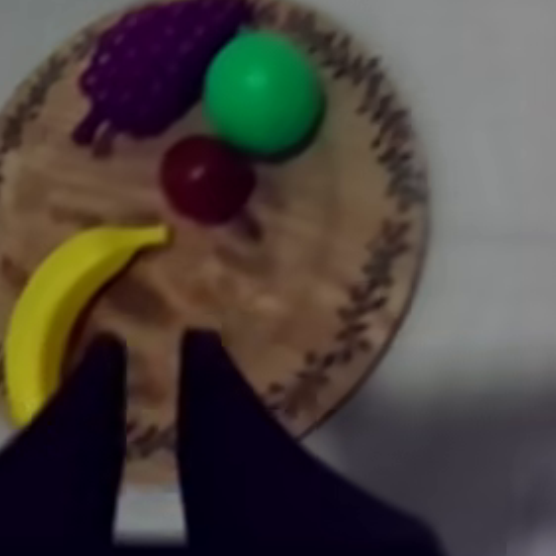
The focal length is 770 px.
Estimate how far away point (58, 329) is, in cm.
42.5
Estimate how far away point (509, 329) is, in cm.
34.8
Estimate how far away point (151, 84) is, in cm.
43.7
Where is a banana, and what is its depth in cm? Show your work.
Position in the image: (56, 305)
Endpoints: (4, 386), (124, 226)
Span in the image = √((124 - 4)² + (386 - 226)²) = 200 px
Real span ≈ 11.3 cm
Distance = focal length · real span / span in the image = 770 · 11.3 / 200 = 43.5 cm
